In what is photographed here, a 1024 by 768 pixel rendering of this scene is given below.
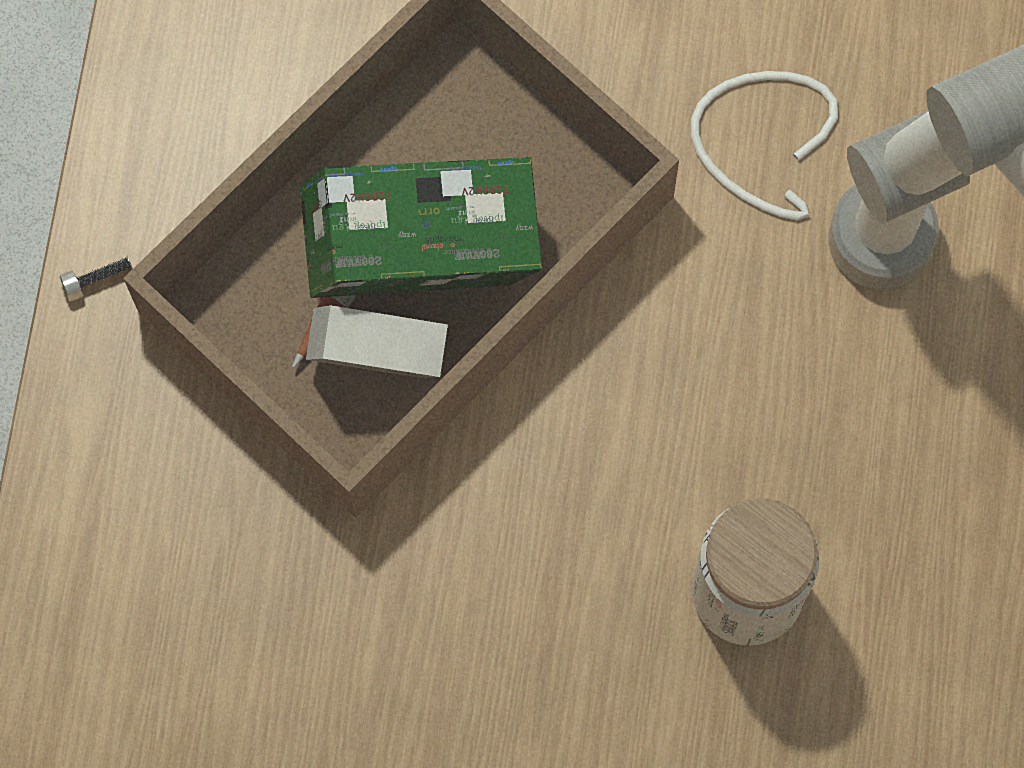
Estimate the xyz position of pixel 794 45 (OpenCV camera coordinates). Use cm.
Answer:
(18.9, -22.7, 200.3)

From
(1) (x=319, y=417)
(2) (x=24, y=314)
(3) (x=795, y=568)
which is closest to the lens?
(3) (x=795, y=568)

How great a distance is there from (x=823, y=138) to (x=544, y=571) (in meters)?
0.345

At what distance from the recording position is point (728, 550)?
178.5cm

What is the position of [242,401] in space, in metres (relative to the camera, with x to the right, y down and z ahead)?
(-0.172, 0.011, 1.903)

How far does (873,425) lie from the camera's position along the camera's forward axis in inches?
76.14

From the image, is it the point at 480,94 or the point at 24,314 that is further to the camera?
the point at 24,314

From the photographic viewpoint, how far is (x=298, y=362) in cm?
193.4

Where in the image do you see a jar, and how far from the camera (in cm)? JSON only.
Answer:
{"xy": [755, 571], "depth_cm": 178.2}

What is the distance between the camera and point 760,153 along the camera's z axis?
198.3 cm

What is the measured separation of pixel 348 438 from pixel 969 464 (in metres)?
0.401

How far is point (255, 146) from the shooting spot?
1986 mm

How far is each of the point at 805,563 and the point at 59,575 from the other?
482 mm

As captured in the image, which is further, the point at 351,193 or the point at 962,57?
the point at 962,57

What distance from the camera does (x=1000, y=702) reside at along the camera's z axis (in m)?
1.887

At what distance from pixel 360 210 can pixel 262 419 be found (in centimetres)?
15.0

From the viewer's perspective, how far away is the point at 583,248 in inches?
74.32

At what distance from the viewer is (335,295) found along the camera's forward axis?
1917 millimetres
